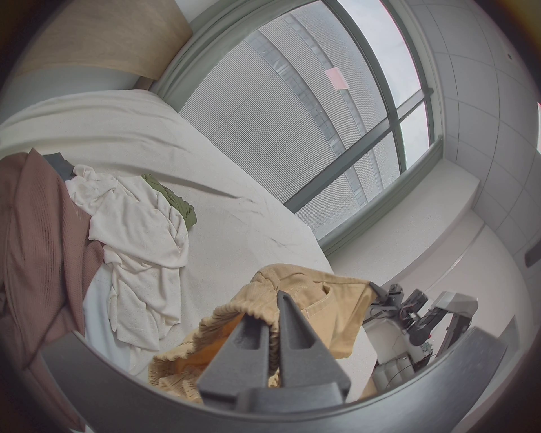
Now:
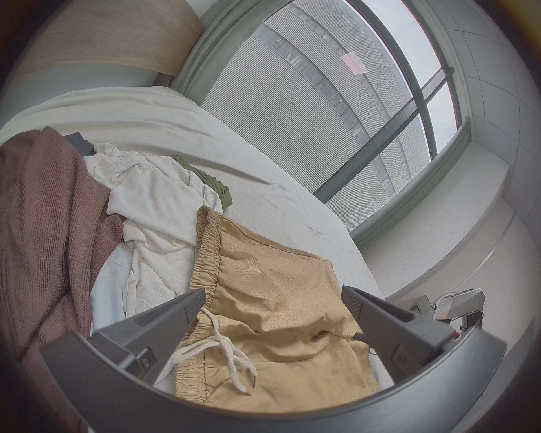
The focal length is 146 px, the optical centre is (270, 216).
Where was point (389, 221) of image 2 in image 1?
[357, 230]
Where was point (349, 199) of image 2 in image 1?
[318, 210]
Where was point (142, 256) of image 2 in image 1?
[119, 275]
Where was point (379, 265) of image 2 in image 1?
[347, 271]
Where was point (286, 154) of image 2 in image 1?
[259, 164]
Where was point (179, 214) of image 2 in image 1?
[147, 239]
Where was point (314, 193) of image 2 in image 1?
[286, 202]
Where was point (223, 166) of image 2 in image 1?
[192, 182]
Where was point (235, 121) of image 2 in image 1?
[211, 129]
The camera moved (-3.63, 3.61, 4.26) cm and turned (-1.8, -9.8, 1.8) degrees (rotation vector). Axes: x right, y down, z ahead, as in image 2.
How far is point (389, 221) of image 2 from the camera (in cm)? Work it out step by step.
In image 1: (357, 230)
Lens distortion: too large to triangulate
Depth ≈ 153.0 cm
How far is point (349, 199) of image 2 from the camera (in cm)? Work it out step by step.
In image 1: (318, 210)
Lens distortion: too large to triangulate
Depth ≈ 146.7 cm
